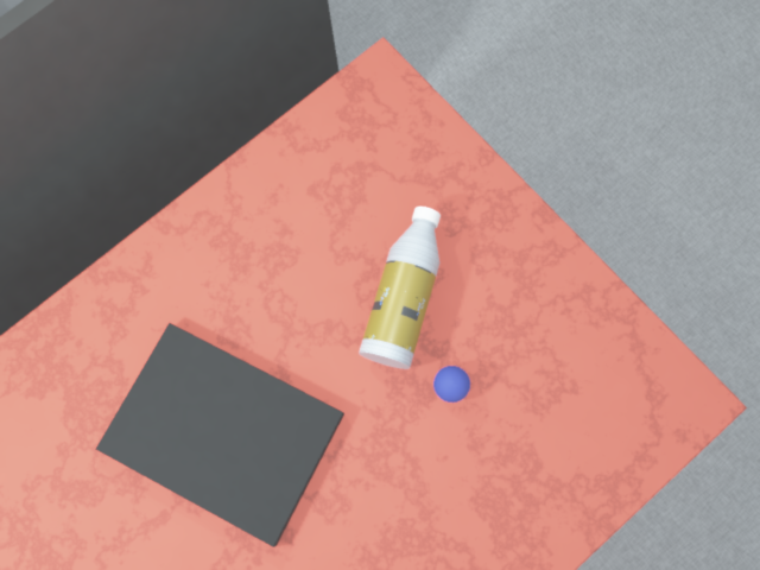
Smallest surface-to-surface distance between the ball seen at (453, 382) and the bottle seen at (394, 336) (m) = 0.029
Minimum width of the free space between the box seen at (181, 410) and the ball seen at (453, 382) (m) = 0.100
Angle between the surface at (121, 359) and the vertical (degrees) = 90
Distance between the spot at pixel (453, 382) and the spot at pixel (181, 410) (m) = 0.294
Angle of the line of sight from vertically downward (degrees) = 15
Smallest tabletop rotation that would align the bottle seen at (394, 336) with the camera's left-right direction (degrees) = 74
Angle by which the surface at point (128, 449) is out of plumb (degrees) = 90
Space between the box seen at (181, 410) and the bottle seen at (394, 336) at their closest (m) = 0.063
